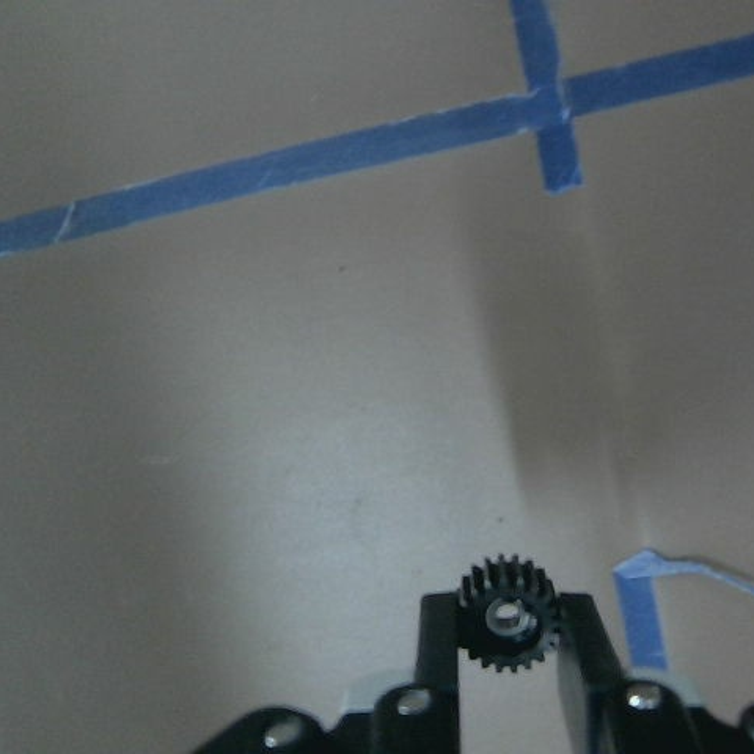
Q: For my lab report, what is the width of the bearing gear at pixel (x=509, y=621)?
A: I'd say 2.1 cm.
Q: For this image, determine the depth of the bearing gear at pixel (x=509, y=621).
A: Approximately 15.3 cm.
